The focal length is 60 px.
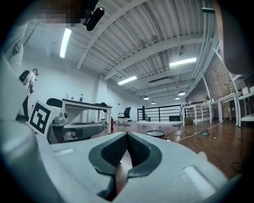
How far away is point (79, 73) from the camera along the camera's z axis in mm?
2418

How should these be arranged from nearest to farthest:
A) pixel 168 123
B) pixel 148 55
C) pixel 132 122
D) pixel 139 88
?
pixel 148 55, pixel 168 123, pixel 132 122, pixel 139 88

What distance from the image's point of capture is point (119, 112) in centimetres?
440.9

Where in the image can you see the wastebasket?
[155,134]

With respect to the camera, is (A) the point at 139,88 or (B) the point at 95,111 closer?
(B) the point at 95,111

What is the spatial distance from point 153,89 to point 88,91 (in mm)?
5237

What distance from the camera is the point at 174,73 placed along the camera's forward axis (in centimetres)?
271.3

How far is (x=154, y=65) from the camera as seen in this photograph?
2.737 meters

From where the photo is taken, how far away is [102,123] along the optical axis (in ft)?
9.379

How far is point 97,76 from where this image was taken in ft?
10.622

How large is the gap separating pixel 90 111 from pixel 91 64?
2.491 m

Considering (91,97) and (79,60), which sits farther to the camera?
(91,97)

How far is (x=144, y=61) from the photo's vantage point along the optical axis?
2.585 metres

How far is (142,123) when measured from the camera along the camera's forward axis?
3713mm

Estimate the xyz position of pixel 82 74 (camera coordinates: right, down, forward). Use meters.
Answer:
(-2.409, -1.485, 2.570)

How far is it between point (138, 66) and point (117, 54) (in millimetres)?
1245

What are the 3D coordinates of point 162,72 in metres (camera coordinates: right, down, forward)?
(2.109, -1.839, 3.168)

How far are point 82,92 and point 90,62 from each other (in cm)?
157.8
